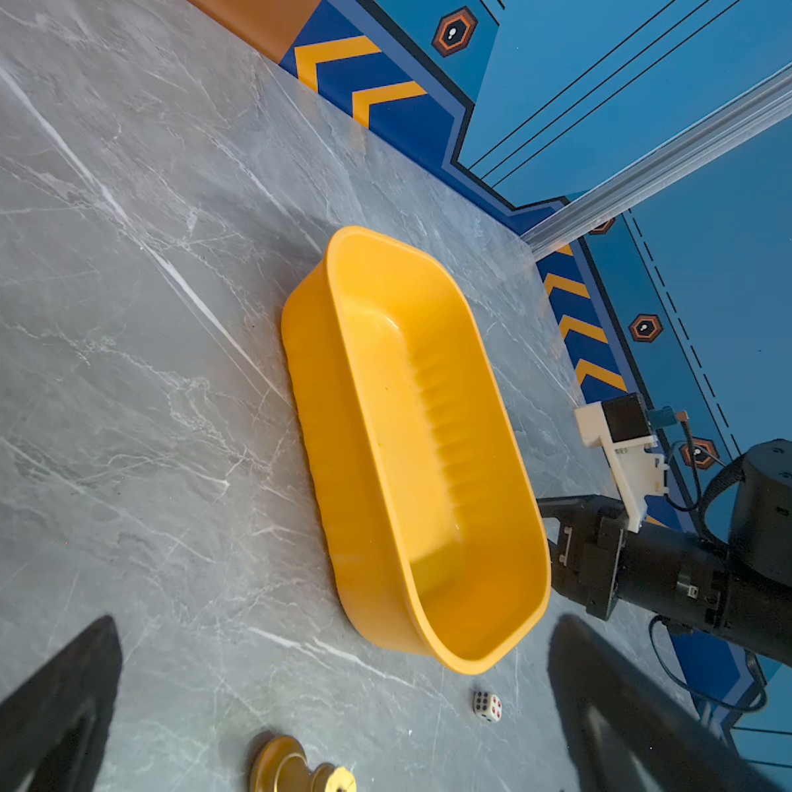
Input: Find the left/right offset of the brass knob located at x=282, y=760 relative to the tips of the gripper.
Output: left 2.4 centimeters
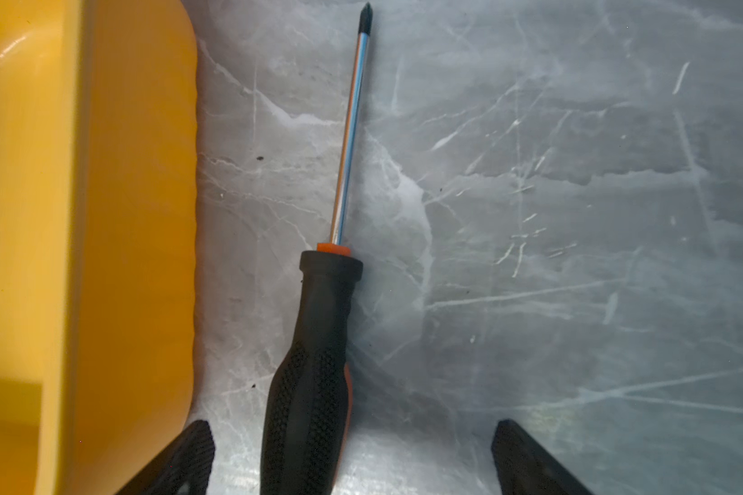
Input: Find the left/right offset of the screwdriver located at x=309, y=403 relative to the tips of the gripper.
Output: left 1.5 centimeters
